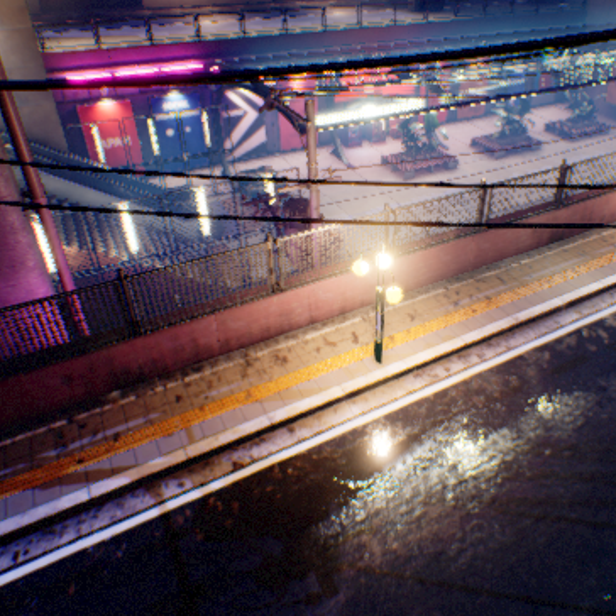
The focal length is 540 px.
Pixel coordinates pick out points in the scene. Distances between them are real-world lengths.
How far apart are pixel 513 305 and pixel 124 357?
7839 millimetres

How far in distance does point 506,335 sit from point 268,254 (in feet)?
17.2

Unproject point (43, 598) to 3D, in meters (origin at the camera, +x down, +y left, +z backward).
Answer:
(3.61, 3.26, -7.77)

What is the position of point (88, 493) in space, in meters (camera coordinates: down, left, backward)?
(2.63, 3.09, -8.67)

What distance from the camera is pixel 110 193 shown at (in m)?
23.2

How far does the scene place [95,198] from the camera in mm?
22738

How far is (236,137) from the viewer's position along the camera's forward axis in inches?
1277

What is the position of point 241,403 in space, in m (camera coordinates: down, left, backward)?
(1.59, 1.07, -9.80)

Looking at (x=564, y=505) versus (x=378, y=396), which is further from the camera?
(x=378, y=396)

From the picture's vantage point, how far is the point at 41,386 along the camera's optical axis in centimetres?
954

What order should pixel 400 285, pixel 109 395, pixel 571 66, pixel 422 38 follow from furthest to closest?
1. pixel 571 66
2. pixel 422 38
3. pixel 400 285
4. pixel 109 395

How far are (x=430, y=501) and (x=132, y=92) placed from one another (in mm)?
27457

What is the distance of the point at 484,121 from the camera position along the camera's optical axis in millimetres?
38818

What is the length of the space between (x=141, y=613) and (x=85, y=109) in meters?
26.9

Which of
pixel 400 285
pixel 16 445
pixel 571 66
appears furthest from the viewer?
pixel 571 66

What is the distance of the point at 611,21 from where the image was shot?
36.0 meters

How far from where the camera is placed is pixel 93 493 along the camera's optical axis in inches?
341

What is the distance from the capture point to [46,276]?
34.4 feet

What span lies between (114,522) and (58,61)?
25577mm

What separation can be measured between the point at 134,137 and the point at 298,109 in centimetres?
971

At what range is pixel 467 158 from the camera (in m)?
33.2

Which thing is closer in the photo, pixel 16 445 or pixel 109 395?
pixel 16 445
